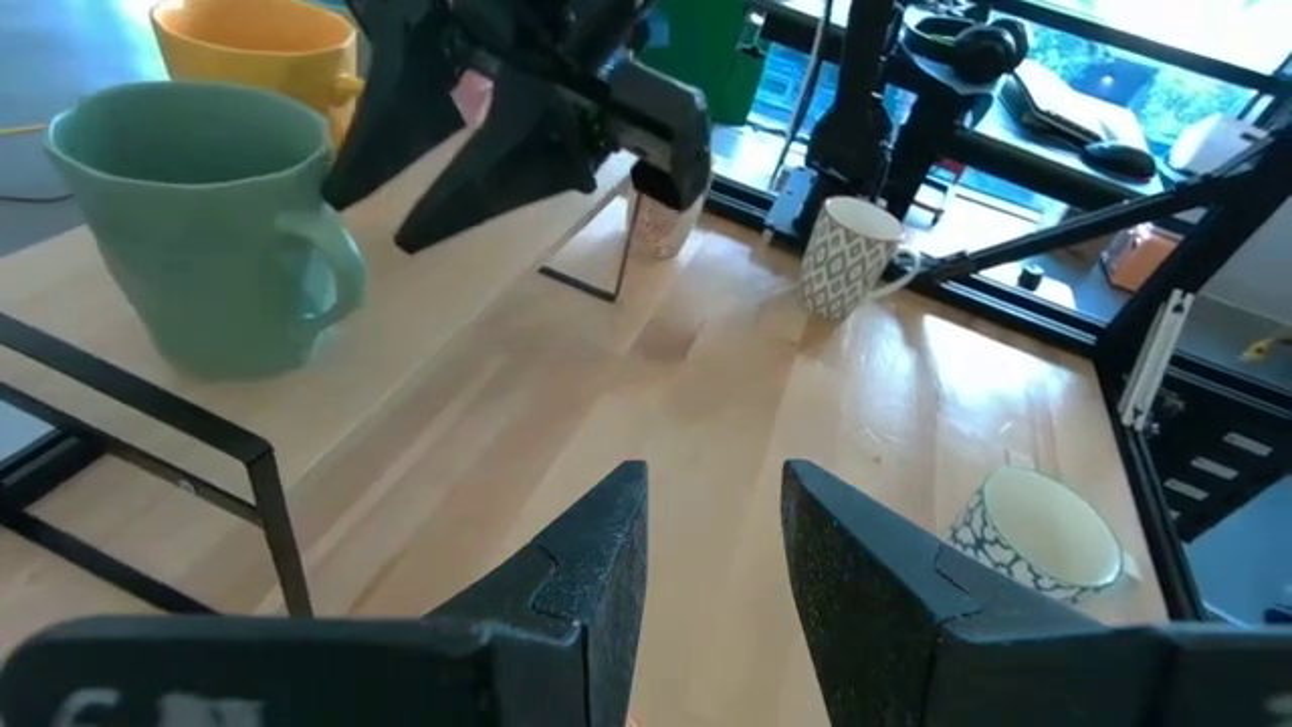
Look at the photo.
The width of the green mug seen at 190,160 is 0.09 m.
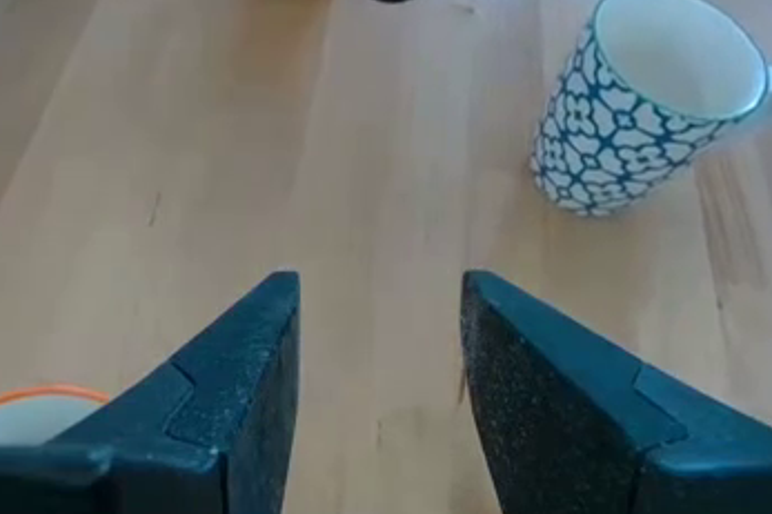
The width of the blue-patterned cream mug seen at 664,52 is 0.08 m.
